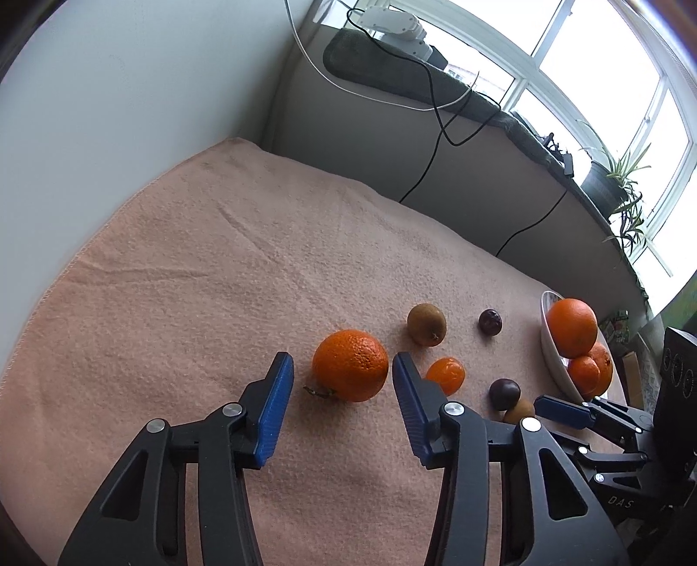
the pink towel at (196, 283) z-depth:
140mm.
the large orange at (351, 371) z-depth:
113mm.
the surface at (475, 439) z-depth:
61mm.
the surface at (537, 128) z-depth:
862mm.
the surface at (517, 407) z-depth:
153mm.
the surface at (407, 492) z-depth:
105mm.
